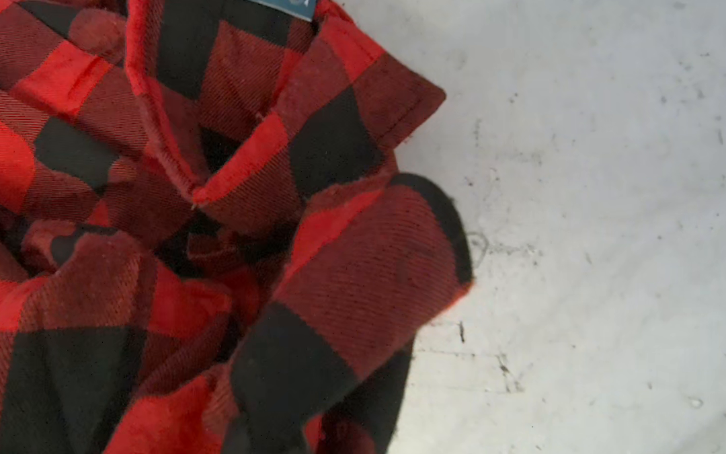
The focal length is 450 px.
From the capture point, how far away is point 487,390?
0.634 feet

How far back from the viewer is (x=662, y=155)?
0.190 meters

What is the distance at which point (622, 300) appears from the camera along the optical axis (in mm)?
189

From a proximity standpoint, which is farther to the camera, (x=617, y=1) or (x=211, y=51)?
(x=617, y=1)

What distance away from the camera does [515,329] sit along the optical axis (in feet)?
0.633

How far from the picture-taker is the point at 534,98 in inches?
7.71

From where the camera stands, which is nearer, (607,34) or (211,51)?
(211,51)

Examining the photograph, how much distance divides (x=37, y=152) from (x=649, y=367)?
0.827ft

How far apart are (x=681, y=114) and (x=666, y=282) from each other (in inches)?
2.22

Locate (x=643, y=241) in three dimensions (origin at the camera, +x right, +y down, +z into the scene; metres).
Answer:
(0.096, 0.004, 0.189)

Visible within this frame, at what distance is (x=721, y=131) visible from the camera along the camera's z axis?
188 mm

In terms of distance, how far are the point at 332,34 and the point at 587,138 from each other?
0.105 meters

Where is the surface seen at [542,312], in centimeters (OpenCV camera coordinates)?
(6.3, 2.9, 19.2)

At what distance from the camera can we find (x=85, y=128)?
18.4cm

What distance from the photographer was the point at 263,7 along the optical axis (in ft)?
0.517

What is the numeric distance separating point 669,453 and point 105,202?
0.225 meters

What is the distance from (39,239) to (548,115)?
0.216 metres

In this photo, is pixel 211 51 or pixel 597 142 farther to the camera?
pixel 597 142

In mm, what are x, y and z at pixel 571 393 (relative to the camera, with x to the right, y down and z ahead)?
(71, 55, 190)

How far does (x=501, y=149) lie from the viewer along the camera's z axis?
0.196 meters
